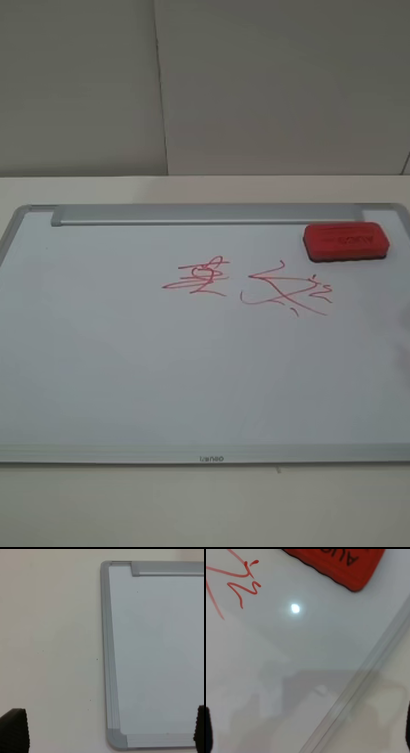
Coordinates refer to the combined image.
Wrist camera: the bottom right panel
1. I need the approach-axis distance from the fingertips to the eraser near [334, 566]. Measure in millimetres. No need to be exact. Use a full sentence.
The forward offset of the eraser near [334, 566] from the gripper's fingertips along the approach axis is 169 mm.
2. How far should the hand move laterally to line up with the eraser near [334, 566] (millimetres)? No need to be exact. Use a full sentence.
For the fingers to line up with the eraser near [334, 566], the hand should shift 35 mm to the right.
3. How far up or down in the gripper frame must the TCP shift to be aligned with the eraser near [334, 566] (millimetres)? No need to be exact. Use a full sentence.
To line the gripper up with the eraser near [334, 566] in its own frame, it must move 52 mm up.
